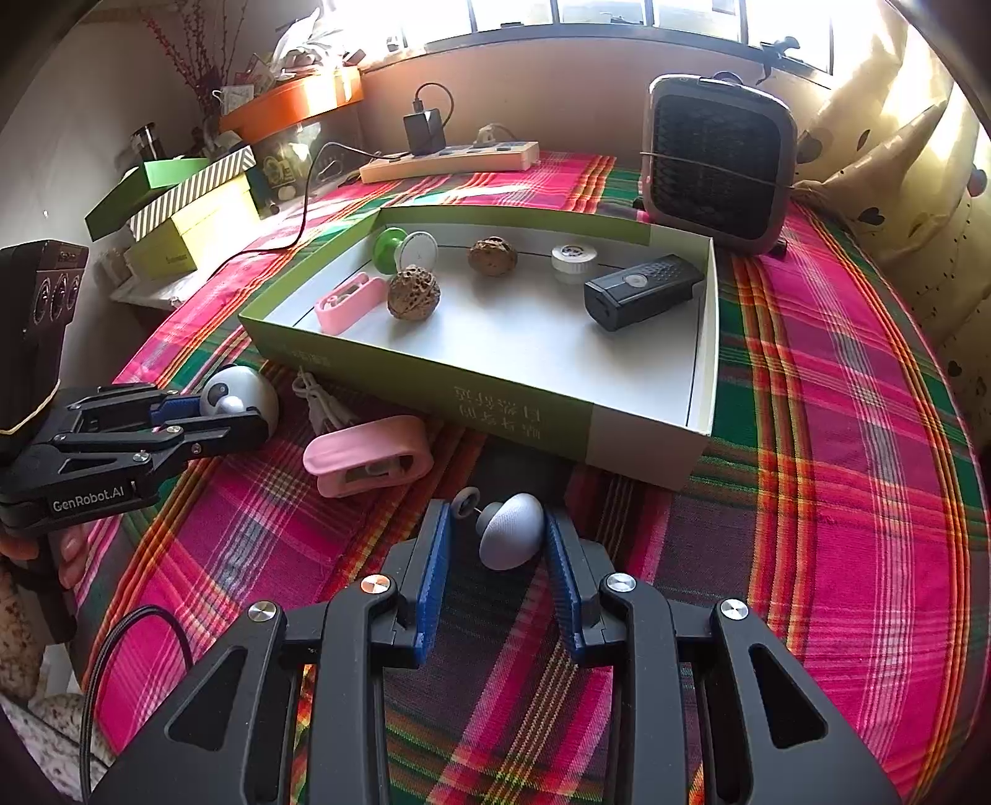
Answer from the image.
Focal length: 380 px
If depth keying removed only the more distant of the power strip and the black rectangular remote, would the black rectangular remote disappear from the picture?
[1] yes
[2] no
2
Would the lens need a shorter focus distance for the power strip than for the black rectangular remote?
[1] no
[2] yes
1
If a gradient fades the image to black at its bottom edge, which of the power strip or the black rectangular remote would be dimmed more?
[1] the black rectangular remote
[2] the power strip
1
